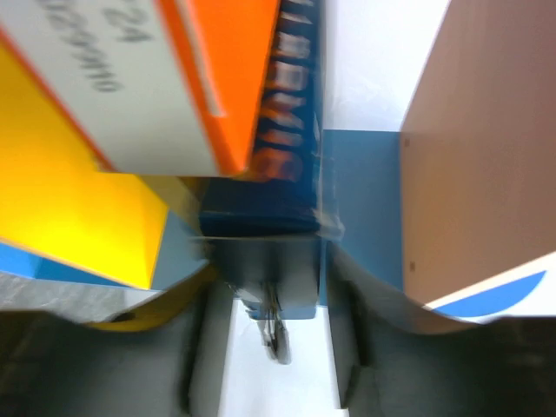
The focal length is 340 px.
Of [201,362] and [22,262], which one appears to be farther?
[22,262]

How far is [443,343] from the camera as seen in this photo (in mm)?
45

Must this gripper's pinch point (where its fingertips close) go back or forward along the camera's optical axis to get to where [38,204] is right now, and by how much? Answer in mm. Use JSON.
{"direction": "forward", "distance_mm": 53}

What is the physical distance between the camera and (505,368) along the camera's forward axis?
36mm

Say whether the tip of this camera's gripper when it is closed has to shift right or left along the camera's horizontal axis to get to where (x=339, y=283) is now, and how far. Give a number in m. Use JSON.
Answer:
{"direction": "right", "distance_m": 0.020}

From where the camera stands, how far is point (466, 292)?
0.195m

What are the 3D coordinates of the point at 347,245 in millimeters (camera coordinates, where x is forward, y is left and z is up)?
(343, -65, -36)

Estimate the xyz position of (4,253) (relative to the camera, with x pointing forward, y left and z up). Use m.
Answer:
(0.322, 0.266, -0.042)

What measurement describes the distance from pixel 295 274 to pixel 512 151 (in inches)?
4.78

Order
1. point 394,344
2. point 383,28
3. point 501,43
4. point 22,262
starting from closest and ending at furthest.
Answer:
1. point 394,344
2. point 501,43
3. point 22,262
4. point 383,28

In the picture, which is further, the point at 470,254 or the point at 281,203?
the point at 470,254

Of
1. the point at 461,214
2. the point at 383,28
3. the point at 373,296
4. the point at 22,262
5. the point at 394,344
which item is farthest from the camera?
the point at 383,28

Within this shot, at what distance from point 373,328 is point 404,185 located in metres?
0.295

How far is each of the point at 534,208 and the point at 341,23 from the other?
1.378 ft

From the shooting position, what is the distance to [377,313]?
76 mm

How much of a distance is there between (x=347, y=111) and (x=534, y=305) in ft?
1.358

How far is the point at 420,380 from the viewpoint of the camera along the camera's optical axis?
0.185ft

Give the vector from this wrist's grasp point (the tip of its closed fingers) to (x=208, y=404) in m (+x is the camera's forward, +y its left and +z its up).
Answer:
(-0.047, 0.021, -0.041)

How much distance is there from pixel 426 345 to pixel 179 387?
0.180ft

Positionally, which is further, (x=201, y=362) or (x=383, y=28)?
(x=383, y=28)

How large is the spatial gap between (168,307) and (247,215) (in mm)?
31

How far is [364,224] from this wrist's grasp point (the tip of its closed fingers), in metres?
0.217

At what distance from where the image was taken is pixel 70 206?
0.750ft

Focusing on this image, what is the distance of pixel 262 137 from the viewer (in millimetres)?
77

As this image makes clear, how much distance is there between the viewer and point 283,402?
62.4 centimetres

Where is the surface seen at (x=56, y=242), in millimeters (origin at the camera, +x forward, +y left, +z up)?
(218, 147, -21)

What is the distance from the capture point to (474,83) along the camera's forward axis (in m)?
0.198
